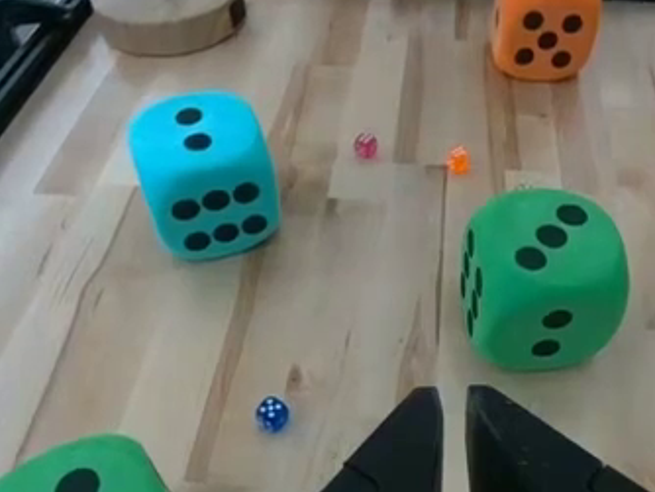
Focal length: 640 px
(1) I need to line up with the central green die at column 542, row 244. How far sideways? Measure in mm. Roughly is fine. Answer in JSON. Use signs: + is left.
Solution: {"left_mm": -66}
(2) In this wrist-cam shot, is the teal die at column 199, row 144 on the left or the right side of the fingers? Answer in JSON.
Solution: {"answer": "left"}
(3) how far forward along the approach axis is the central green die at column 542, row 244 relative to the finger tips
Measure in mm. Roughly is fine. Answer in JSON.
Solution: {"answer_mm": 231}
(4) Along the direction of approach, how far does the teal die at column 199, row 144 lie ahead of the tips? Measure in mm. Roughly is fine. Answer in JSON.
Solution: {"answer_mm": 299}
(5) quick one: wrist camera frame, up or down for the fingers to point at the teal die at column 199, row 144
Answer in JSON.
Solution: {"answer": "up"}
